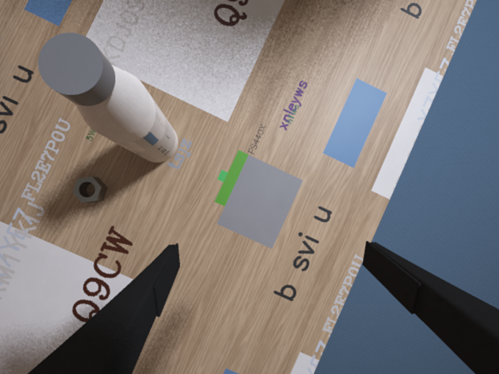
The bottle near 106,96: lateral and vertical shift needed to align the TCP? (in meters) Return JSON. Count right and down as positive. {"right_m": -0.084, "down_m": -0.071}
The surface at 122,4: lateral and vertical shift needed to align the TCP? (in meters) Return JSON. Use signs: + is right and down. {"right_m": -0.141, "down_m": -0.190}
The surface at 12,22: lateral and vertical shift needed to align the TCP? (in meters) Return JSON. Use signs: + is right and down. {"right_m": -0.257, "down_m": -0.168}
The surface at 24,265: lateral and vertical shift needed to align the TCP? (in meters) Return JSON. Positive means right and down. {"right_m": -0.242, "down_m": 0.085}
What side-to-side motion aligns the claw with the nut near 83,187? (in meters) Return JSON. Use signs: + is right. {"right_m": -0.177}
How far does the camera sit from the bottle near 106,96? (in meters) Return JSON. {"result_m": 0.122}
